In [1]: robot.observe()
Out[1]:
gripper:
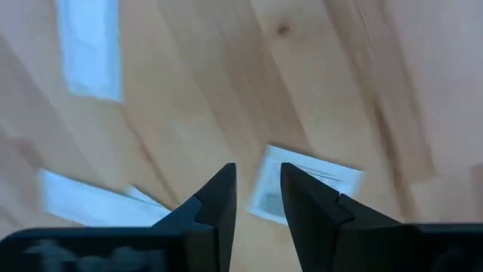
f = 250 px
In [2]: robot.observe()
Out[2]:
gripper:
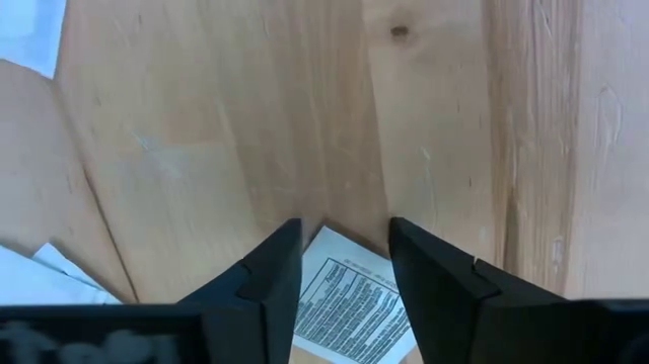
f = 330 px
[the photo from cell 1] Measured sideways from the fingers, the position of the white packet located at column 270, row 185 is 0.8 centimetres to the right.
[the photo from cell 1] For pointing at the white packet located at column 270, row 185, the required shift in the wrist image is down.
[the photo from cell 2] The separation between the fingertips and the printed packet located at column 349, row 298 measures 2.2 centimetres.
